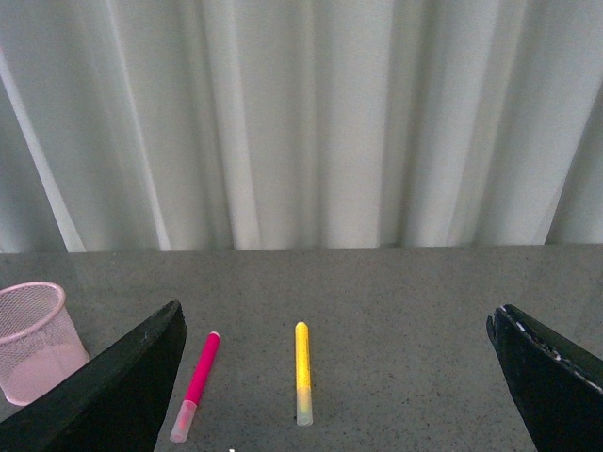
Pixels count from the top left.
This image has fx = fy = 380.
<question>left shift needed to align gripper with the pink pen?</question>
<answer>yep</answer>
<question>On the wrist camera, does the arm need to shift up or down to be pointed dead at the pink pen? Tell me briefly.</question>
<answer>Should be down.</answer>
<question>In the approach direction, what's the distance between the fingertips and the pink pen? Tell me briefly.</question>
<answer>0.129m or so.</answer>
